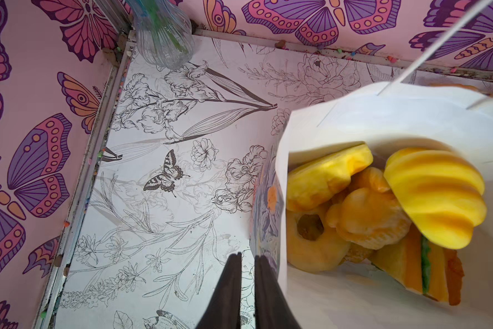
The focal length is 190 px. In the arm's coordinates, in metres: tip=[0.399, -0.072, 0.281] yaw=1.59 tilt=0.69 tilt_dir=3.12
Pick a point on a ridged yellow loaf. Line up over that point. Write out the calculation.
Ridged yellow loaf: at (434, 197)
Going straight down, the gripper lands at: (251, 265)
Gap right in the image ≈ 0.160 m
Gap up in the image ≈ 0.032 m
Image right, in the arm's axes = (cos(yaw), sin(yaw)) = (cos(1.59), sin(1.59)) = (-0.019, 1.000)
Image up, in the arm's axes = (-sin(yaw), cos(yaw)) = (-1.000, -0.019)
Move = gap right × image right + gap up × image up = 0.160 × (-0.019, 1.000) + 0.032 × (-1.000, -0.019) = (-0.035, 0.159) m
New position = tip + move = (0.399, -0.072) + (-0.035, 0.159) = (0.364, 0.087) m
Distance to move = √((-0.035)² + 0.159²) = 0.163 m
Lined up already (within 0.02 m)? 0.163 ≥ 0.02, so no
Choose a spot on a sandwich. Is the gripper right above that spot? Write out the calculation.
Sandwich: at (423, 270)
Going straight down, the gripper lands at: (251, 265)
Gap right in the image ≈ 0.164 m
Gap up in the image ≈ -0.029 m
Image right, in the arm's axes = (cos(yaw), sin(yaw)) = (cos(1.59), sin(1.59)) = (-0.019, 1.000)
Image up, in the arm's axes = (-sin(yaw), cos(yaw)) = (-1.000, -0.019)
Move = gap right × image right + gap up × image up = 0.164 × (-0.019, 1.000) + (-0.029) × (-1.000, -0.019) = (0.026, 0.165) m
New position = tip + move = (0.399, -0.072) + (0.026, 0.165) = (0.425, 0.093) m
Distance to move = √(0.026² + 0.165²) = 0.167 m
Lined up (within 0.02 m)? 0.167 ≥ 0.02, so no
